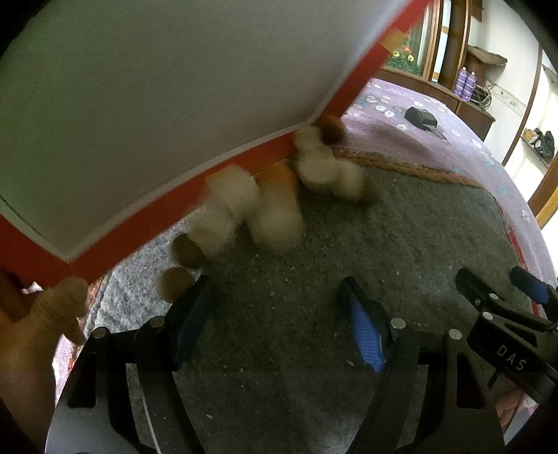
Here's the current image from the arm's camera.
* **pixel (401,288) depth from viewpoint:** 11.6 centimetres
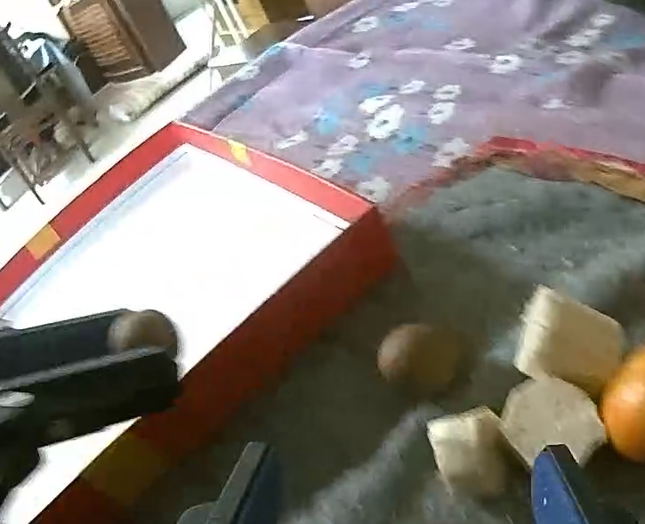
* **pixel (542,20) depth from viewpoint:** 35.1 centimetres
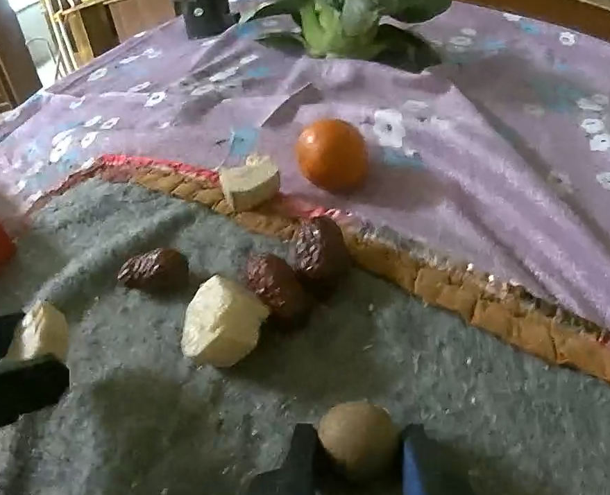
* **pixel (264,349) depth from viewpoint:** 14.4 centimetres
